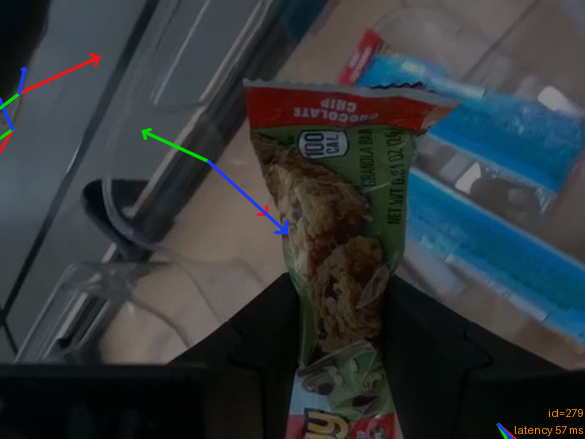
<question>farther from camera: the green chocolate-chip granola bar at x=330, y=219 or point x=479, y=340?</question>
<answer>the green chocolate-chip granola bar at x=330, y=219</answer>
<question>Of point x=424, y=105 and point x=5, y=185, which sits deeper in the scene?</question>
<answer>point x=5, y=185</answer>
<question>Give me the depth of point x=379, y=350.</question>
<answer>8.9 cm</answer>
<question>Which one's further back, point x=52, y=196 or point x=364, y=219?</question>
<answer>point x=52, y=196</answer>
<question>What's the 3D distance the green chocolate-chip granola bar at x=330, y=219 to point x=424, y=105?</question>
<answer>3.6 cm</answer>
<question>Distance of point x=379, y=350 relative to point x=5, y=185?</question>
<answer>328.7 cm</answer>
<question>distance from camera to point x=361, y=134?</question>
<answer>9.2 cm</answer>
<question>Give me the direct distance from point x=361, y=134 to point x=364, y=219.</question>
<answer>2.1 cm</answer>
